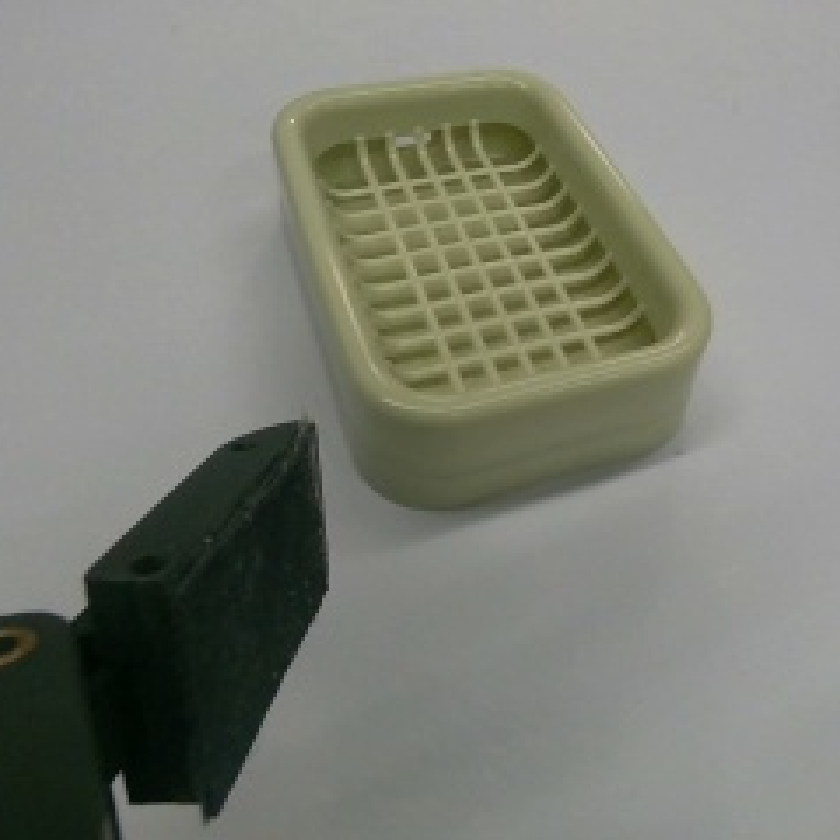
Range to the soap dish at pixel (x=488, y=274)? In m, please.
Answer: 0.201 m
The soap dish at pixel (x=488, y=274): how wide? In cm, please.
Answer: 8.7 cm
